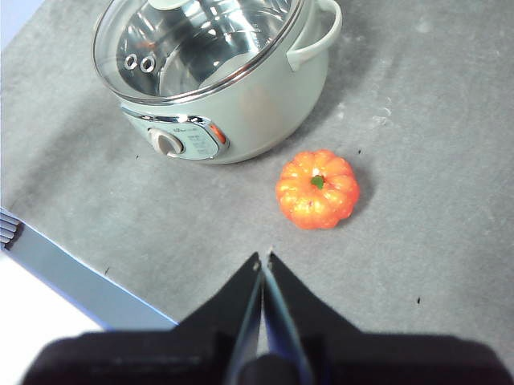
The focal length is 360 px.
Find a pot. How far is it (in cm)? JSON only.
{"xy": [233, 87], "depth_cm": 32.6}
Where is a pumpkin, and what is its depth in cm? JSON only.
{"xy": [316, 188], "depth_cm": 34.6}
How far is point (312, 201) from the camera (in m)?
0.342
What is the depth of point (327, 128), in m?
0.429
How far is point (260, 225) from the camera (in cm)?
40.3
